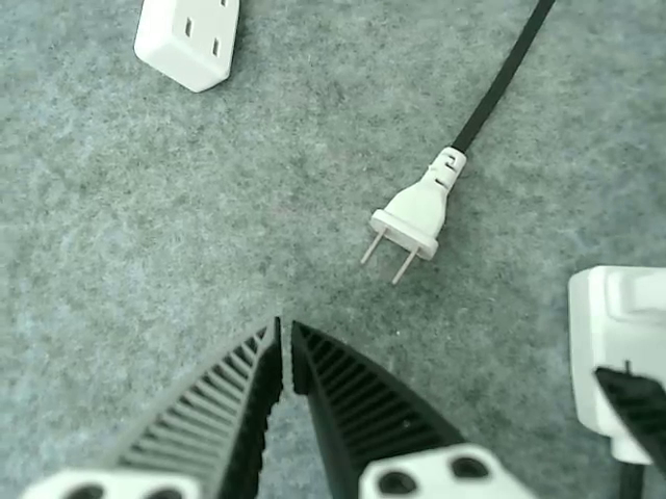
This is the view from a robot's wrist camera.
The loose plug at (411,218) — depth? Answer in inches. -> 5.7 inches
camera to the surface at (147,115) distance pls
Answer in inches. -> 6.8 inches
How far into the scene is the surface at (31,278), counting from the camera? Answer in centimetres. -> 16.2 centimetres
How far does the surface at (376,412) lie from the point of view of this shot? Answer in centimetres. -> 8.8 centimetres
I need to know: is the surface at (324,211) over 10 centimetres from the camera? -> yes
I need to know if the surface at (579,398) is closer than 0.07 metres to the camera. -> no
